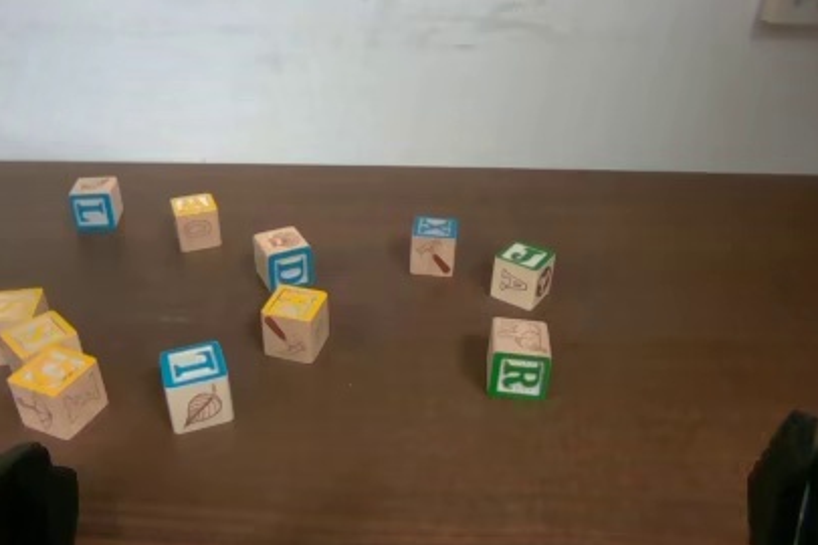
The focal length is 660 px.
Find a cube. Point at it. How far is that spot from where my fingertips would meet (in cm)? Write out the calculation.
Where the fingertips would meet: pixel (376, 485), depth ≈ 9.5 cm
Cube: pixel (192, 366), depth ≈ 32.4 cm
Forward = object depth - fingertip depth = 32.4 - 9.5 = 22.9 cm
Right of the fingertips ≈ -9.1 cm
Down from the fingertips ≈ 2.6 cm
Straight-line distance = √(forward² + right² + down²) = √(22.9² + (-9.1)² + 2.6²) = 24.8 cm
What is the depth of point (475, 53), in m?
0.579
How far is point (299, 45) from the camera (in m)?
0.575
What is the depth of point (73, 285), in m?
0.443
